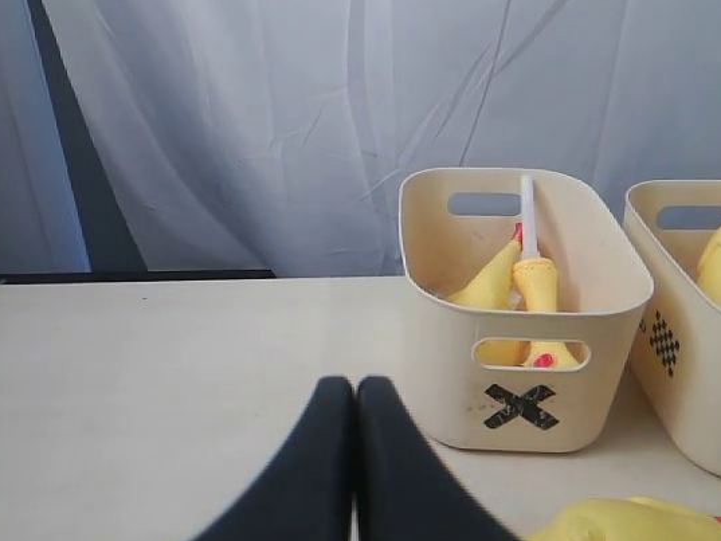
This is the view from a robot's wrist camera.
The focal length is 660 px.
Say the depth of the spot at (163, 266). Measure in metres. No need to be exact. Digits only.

1.05

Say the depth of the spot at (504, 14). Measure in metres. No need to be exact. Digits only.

0.72

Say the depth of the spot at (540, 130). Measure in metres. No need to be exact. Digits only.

0.80

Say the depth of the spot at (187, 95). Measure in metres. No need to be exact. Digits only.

0.82

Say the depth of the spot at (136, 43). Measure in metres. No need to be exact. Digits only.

0.80

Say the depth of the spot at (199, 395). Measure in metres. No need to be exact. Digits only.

0.57

